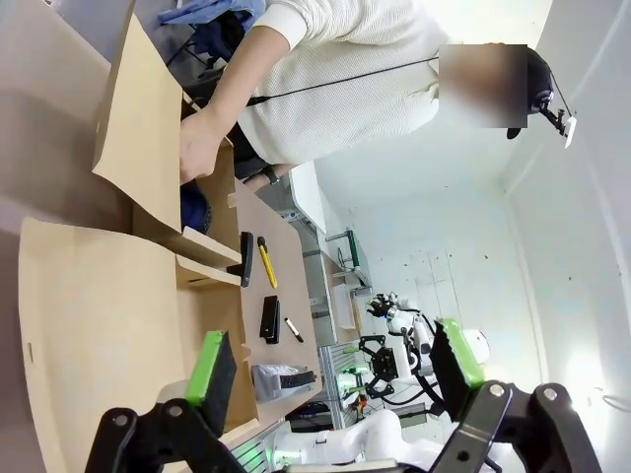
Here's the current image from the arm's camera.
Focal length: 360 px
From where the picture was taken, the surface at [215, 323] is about 0.6 m away.
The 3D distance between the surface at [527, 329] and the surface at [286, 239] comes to 3.2 m.
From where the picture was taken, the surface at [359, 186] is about 3.8 m away.
